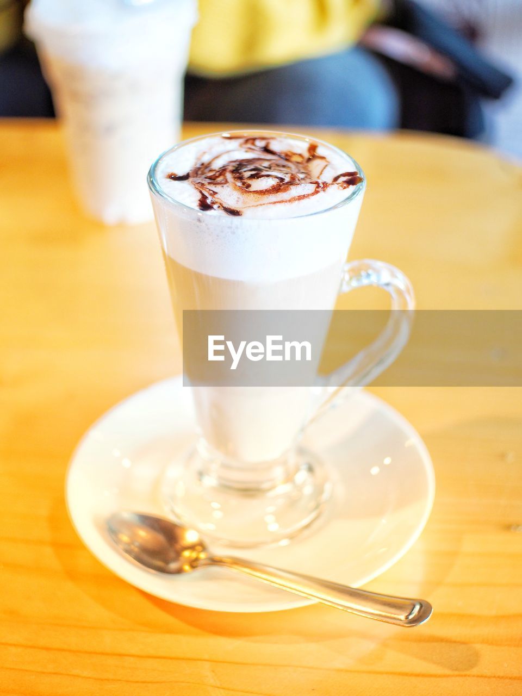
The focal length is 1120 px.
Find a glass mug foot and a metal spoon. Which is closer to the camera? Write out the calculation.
Glass mug foot: at (247, 497), depth ≈ 48.9 cm
Metal spoon: at (193, 557), depth ≈ 43.5 cm
Depths: 43.5 < 48.9
Answer: metal spoon
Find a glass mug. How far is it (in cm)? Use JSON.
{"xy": [265, 420], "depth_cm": 48.1}
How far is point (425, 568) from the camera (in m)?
0.437
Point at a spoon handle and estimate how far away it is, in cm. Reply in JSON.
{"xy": [331, 594], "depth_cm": 40.5}
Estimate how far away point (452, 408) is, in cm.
52.5
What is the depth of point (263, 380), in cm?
46.5
